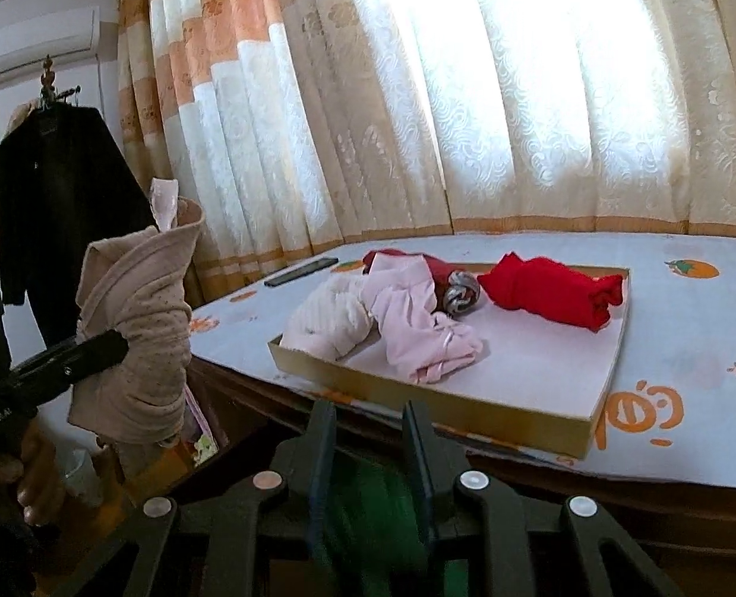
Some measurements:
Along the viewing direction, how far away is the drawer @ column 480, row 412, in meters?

It's roughly 0.198 meters from the lens.

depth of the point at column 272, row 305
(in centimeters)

Close to 59.9 centimeters.

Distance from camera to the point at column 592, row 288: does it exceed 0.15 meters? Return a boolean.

True

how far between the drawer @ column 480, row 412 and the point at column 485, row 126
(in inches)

Straight line: 24.0 inches.

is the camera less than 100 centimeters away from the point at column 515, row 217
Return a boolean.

True

